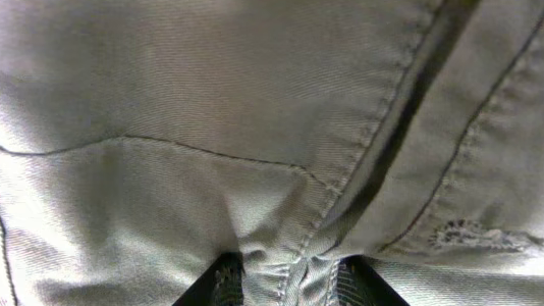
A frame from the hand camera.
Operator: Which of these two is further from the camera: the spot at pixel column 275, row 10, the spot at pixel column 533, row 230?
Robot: spot at pixel column 533, row 230
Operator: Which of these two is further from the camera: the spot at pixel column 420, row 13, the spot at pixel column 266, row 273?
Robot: spot at pixel column 266, row 273
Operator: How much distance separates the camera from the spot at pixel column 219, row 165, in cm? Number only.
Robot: 8.3
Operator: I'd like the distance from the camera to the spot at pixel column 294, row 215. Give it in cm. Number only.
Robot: 8.7
